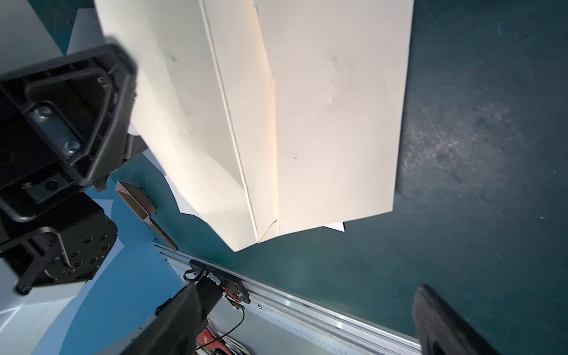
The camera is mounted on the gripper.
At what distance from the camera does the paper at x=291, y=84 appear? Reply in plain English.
Depth: 20.5cm.
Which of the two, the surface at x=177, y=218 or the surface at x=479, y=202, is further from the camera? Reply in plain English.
Probably the surface at x=177, y=218.
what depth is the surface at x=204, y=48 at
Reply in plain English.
I'd say 11.8cm.
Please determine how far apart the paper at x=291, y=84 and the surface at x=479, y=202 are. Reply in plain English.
16.0cm or so.
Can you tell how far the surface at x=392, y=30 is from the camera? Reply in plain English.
14.3cm from the camera.
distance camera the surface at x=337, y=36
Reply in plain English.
Its depth is about 16.3cm.
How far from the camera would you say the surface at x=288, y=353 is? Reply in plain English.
Maybe 64.2cm.
